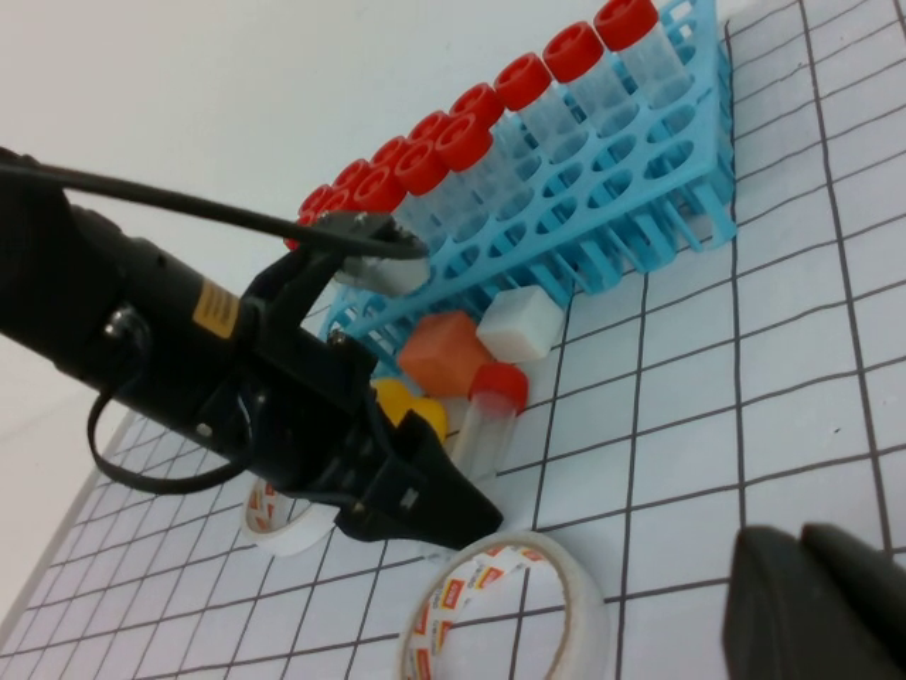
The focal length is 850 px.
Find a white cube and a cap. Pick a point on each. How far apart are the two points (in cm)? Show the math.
White cube: pixel (520, 326), depth: about 42.5 cm
Cap: pixel (574, 50), depth: about 41.6 cm
Difference across the image: about 13.6 cm
Depth difference = 42.5 - 41.6 = 0.9 cm
Distance = sqrt(difference across the image^2 + depth difference^2) = sqrt(13.6^2 + 0.9^2) = 13.6 cm
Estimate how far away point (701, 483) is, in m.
0.324
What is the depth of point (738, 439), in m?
0.327
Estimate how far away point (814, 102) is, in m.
0.430
